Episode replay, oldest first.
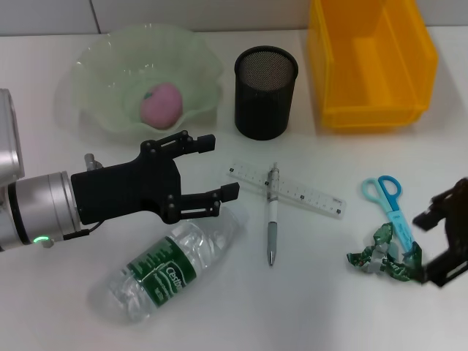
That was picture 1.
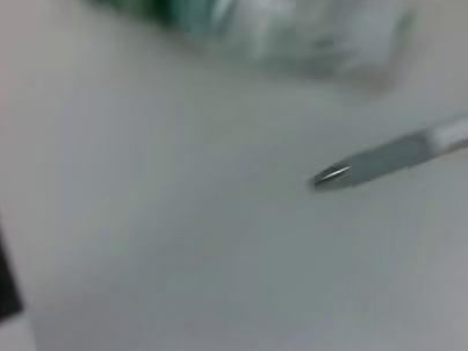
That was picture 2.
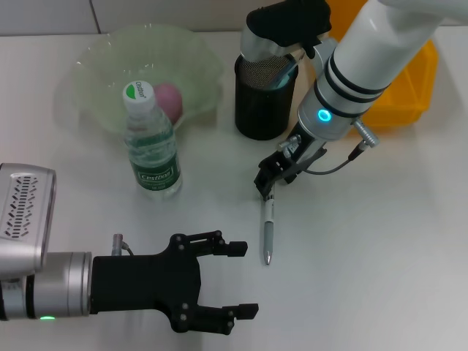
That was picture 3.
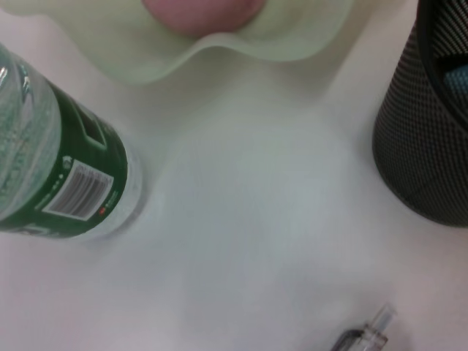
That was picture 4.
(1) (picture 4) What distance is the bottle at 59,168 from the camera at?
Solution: 14.8 centimeters.
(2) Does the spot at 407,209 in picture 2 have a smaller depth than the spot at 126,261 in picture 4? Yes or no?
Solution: No.
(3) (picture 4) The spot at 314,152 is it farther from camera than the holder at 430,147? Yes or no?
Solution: Yes.
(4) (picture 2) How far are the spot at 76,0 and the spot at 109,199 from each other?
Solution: 12.3 centimeters.
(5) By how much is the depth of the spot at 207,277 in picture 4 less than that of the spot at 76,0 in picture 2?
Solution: 18.4 centimeters.
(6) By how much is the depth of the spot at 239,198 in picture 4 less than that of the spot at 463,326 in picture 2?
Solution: 6.5 centimeters.
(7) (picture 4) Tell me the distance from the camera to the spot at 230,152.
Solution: 22.1 centimeters.
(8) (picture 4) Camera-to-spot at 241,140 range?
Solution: 22.1 centimeters.
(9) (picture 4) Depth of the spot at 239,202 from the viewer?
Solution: 21.4 centimeters.
